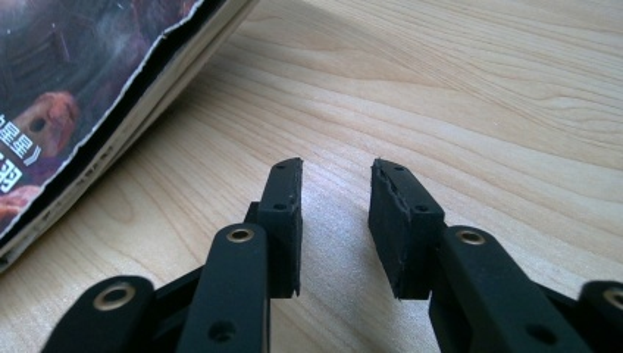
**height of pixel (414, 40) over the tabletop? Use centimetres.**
0.0

